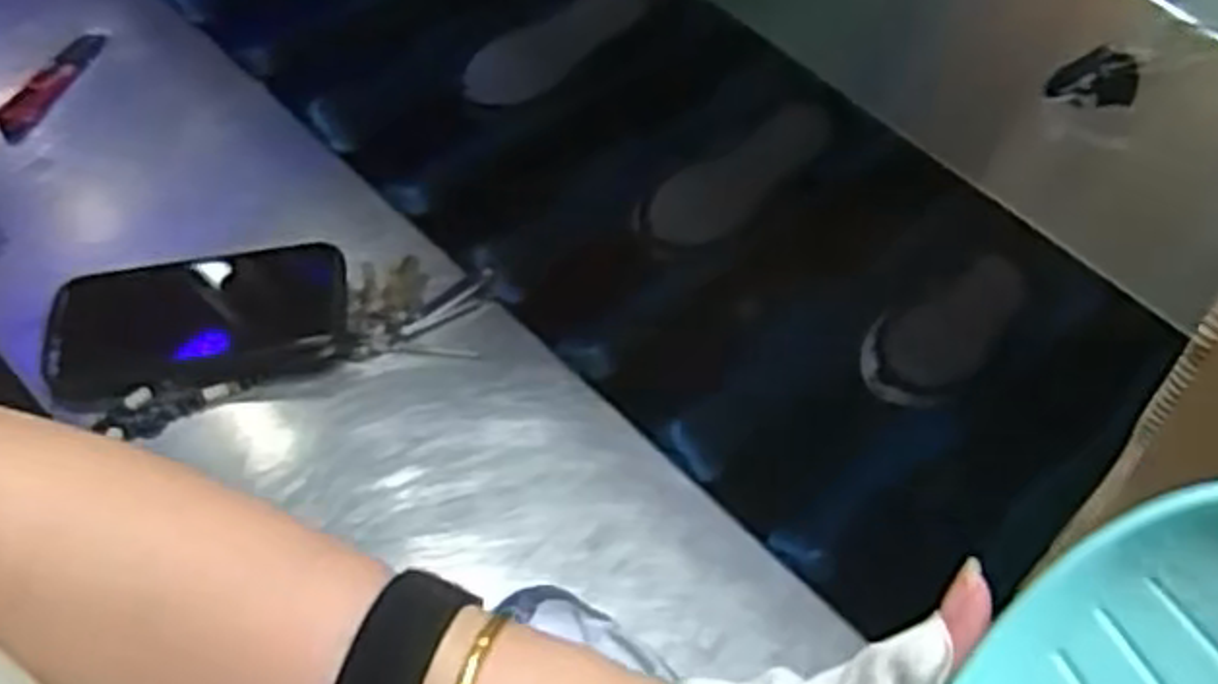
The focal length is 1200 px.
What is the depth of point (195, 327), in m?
0.699
